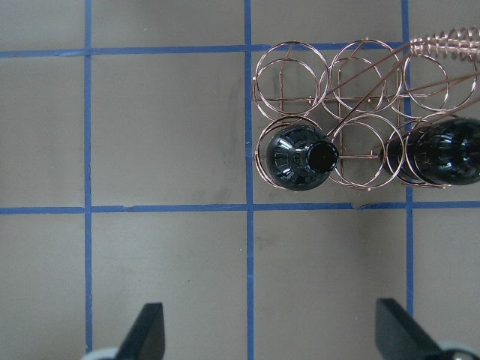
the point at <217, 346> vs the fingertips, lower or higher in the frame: Lower.
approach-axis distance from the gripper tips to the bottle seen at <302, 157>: 123 millimeters.
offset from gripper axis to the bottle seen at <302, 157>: Right 36 millimeters, up 66 millimeters.
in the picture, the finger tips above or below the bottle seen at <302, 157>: Below.
